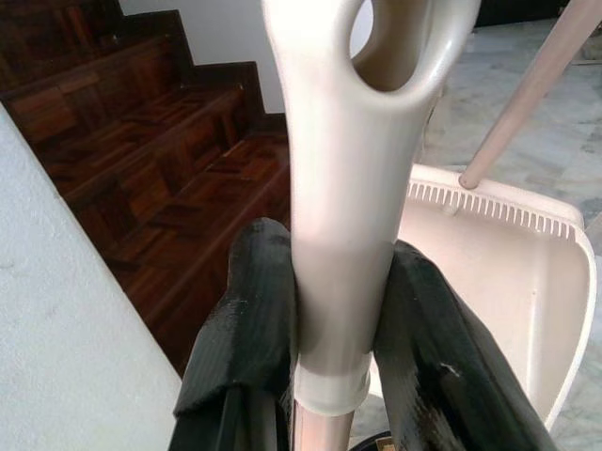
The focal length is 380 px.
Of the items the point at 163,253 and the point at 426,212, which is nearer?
the point at 426,212

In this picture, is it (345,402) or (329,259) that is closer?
(329,259)

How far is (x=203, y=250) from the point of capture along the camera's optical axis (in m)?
0.820

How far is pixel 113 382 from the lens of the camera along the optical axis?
312 mm

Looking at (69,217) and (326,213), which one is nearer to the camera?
(326,213)

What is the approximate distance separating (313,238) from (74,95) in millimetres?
1168

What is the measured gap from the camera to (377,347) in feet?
0.291

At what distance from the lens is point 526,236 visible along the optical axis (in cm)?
35.0

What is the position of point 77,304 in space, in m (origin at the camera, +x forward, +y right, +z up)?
(0.277, -0.166, -0.060)

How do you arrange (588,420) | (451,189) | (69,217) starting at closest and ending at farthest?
(69,217) < (451,189) < (588,420)

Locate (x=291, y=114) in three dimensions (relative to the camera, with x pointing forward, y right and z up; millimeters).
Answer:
(65, -2, 19)

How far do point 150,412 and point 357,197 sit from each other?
0.372m

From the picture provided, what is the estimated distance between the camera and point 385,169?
0.206 ft

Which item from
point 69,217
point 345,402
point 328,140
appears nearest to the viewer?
point 328,140

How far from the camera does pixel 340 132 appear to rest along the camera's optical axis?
5.9 cm

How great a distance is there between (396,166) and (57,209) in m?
0.270

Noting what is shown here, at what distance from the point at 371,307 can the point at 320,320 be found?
0.011 m

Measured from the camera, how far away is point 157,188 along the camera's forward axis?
3.181 feet

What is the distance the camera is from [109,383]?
0.310 m

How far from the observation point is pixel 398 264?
0.264 feet

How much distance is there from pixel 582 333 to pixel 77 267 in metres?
0.405

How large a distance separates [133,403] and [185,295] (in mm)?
438

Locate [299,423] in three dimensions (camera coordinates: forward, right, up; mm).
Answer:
(94, -1, -50)
